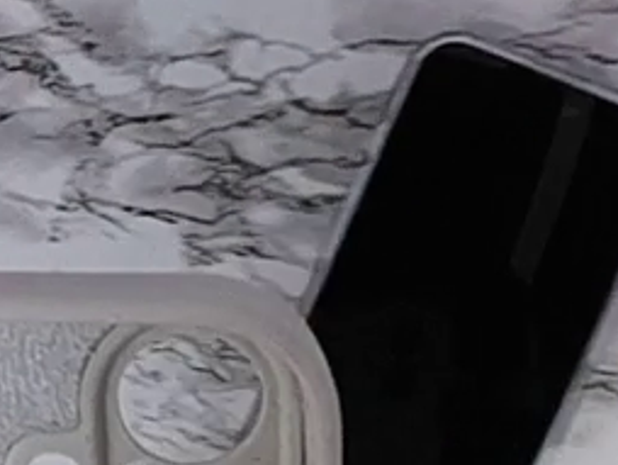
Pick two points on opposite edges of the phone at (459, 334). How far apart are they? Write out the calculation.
Physical size ≈ 6.8 cm
Opposite edges: (327, 275), (571, 385)
Size in the image = sqrt((571 - 327)^2 + (385 - 275)^2) = 268 px
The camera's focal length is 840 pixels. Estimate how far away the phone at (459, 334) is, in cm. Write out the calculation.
Depth = focal length * physical size / size in the image = 840 * 6.8 / 268 = 21.3 cm
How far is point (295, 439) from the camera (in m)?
0.11
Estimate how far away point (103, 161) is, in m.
0.24
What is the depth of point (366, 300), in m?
0.21
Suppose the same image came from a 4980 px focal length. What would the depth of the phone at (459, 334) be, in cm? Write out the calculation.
Depth = focal length * physical size / size in the image = 4980 * 6.8 / 268 = 126.4 cm
